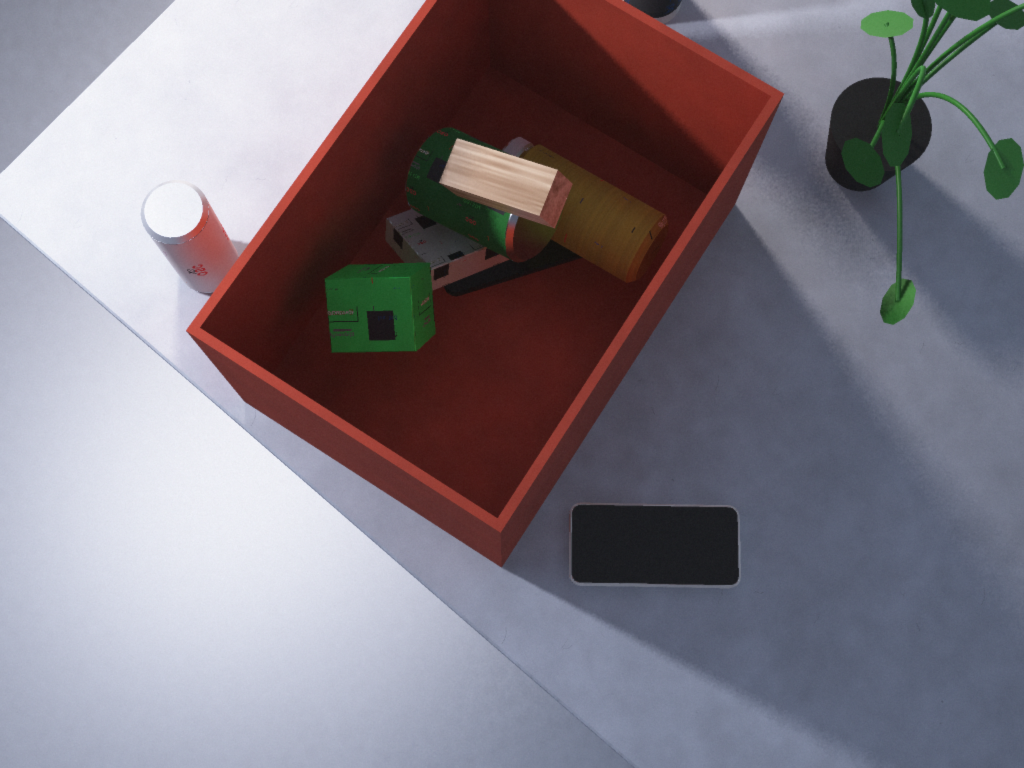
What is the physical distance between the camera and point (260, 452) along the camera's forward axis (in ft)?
6.729

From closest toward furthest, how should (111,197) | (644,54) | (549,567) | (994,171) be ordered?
1. (994,171)
2. (644,54)
3. (549,567)
4. (111,197)

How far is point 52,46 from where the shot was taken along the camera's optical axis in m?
2.206

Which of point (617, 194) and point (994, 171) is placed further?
point (617, 194)

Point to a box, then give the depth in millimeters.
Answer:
(380, 307), 1059 millimeters

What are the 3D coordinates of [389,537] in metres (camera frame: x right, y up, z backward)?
(-0.102, -0.127, -1.140)

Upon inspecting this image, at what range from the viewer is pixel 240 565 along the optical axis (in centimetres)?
201.1

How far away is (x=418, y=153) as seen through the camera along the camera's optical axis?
108.3 cm

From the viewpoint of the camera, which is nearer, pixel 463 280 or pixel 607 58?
pixel 607 58

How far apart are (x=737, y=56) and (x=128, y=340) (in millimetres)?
1179

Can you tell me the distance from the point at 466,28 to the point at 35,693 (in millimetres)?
1295

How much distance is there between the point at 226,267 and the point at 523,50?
0.312 m

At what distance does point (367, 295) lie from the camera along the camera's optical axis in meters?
1.059

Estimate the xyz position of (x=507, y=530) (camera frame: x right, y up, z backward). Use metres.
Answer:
(-0.003, -0.103, -0.964)

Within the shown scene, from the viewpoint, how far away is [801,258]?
1199mm

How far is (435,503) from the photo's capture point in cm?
99.7

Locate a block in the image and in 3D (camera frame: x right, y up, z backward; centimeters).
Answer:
(506, 182), at (-0.4, 14.8, -100.8)

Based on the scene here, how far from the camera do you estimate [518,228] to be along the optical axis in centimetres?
105.1

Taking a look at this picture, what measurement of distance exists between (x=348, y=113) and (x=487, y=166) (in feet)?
0.355
